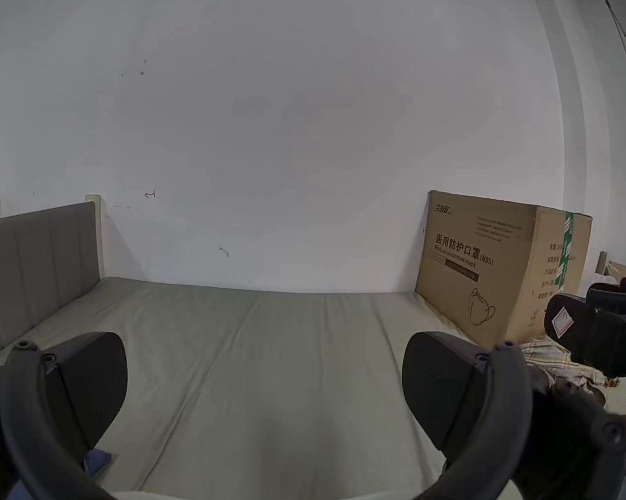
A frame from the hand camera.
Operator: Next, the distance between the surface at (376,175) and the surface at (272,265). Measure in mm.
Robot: That's roughly 594 mm.
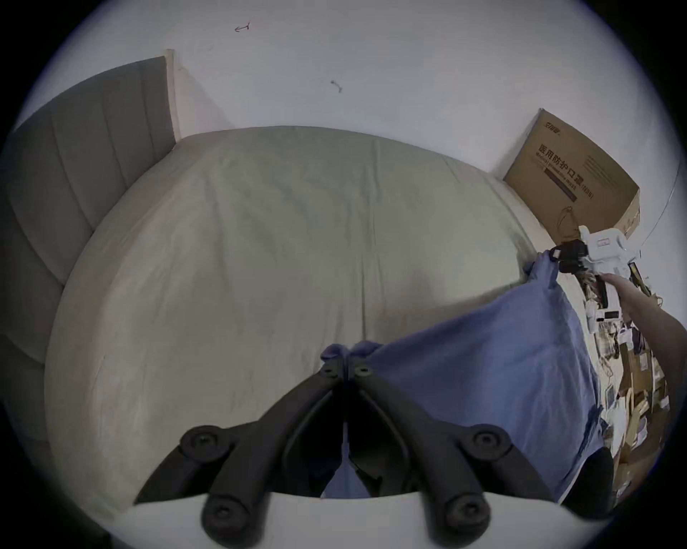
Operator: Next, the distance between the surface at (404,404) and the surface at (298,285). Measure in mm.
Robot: That's roughly 177 mm.
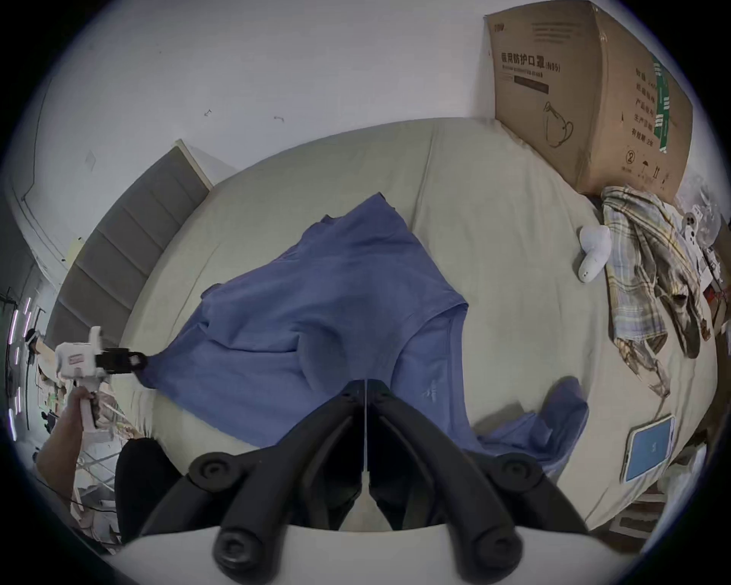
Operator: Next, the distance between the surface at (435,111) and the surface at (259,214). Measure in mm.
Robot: That's roughly 795 mm.
